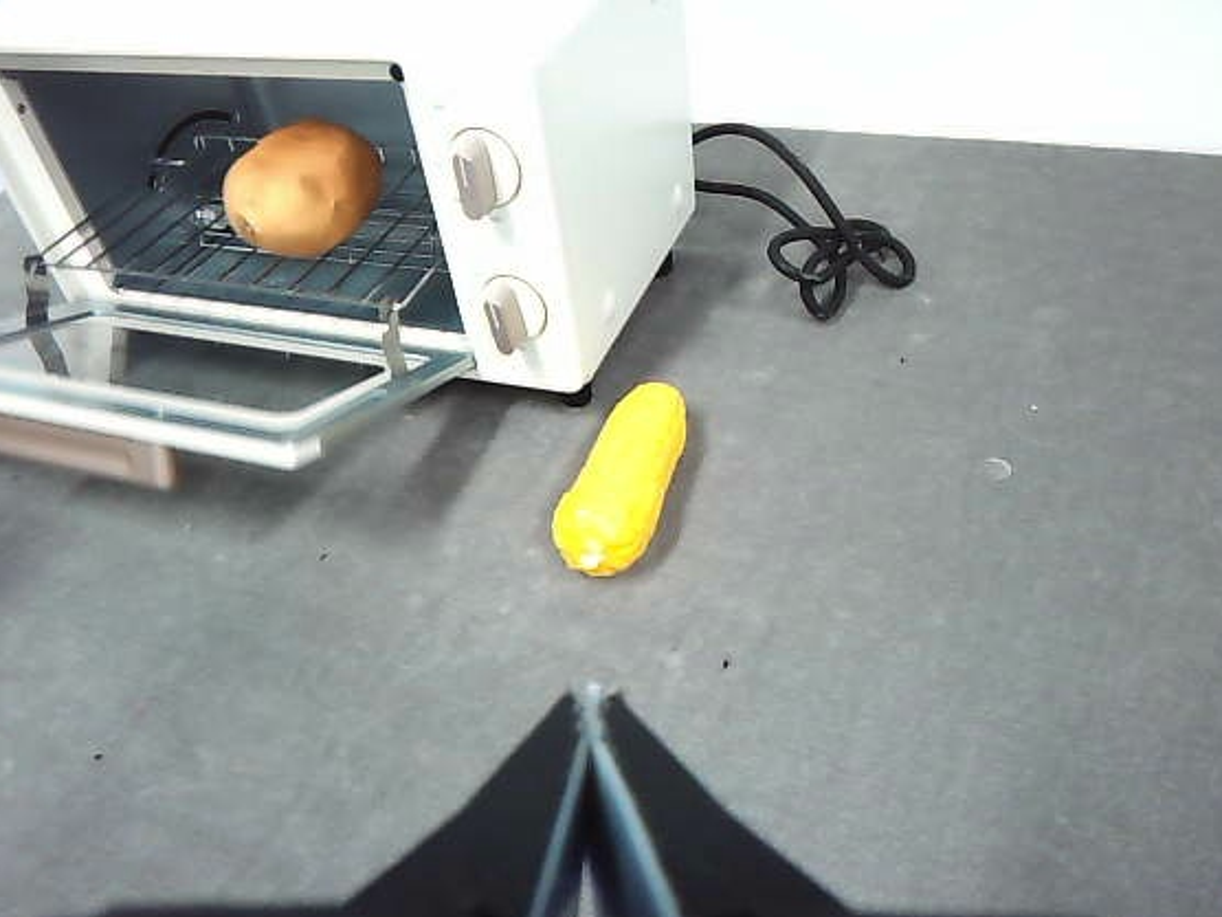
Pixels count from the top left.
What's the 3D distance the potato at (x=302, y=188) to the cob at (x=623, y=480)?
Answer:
~22.2 centimetres.
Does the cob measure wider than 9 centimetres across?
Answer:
No.
